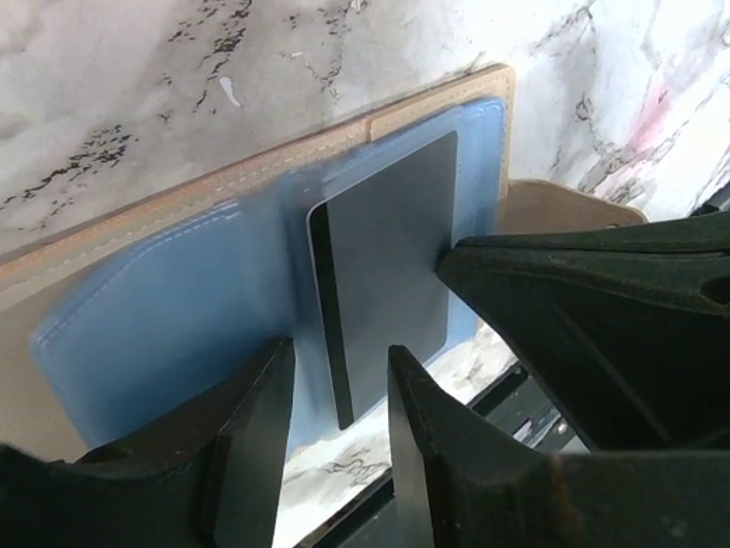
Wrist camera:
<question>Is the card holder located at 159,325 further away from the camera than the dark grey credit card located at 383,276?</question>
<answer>Nope.</answer>
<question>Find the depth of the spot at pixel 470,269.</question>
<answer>16 centimeters.</answer>
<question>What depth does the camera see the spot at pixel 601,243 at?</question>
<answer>14 centimeters.</answer>
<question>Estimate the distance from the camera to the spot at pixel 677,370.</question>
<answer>13 centimeters.</answer>
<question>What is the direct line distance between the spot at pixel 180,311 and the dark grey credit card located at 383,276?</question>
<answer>6 centimeters.</answer>
